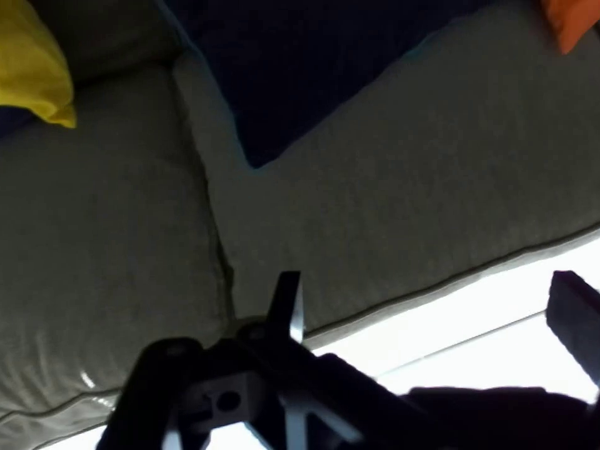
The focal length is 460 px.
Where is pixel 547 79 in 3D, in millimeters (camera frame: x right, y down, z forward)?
(318, -187, 565)

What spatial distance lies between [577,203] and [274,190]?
1.272 ft

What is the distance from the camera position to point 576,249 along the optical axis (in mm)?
618

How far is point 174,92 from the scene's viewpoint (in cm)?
72.6

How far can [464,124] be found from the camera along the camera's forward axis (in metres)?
0.565

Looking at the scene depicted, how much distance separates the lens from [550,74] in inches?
22.28

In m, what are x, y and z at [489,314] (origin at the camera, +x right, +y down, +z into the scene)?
(0.291, 0.137, 0.679)

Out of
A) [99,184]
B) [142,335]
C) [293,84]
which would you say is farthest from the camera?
[99,184]

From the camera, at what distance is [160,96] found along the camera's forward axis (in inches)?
28.04

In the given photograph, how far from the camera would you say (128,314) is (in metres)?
0.586

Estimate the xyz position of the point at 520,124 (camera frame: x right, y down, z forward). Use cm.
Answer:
(27.9, -12.7, 55.9)

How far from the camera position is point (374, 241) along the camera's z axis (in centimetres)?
57.3

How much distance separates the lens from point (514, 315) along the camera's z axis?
0.701 meters

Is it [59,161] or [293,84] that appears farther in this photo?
[59,161]

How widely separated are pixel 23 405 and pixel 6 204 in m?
0.262

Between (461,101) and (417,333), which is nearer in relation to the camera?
(461,101)

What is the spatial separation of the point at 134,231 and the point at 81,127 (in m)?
0.176

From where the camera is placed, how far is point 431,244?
564 mm

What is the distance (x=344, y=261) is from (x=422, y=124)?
0.201 metres

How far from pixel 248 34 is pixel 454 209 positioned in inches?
12.57

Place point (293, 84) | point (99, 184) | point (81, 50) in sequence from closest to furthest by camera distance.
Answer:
point (293, 84) → point (99, 184) → point (81, 50)

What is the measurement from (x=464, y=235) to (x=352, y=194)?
0.488ft

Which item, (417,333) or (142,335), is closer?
(142,335)
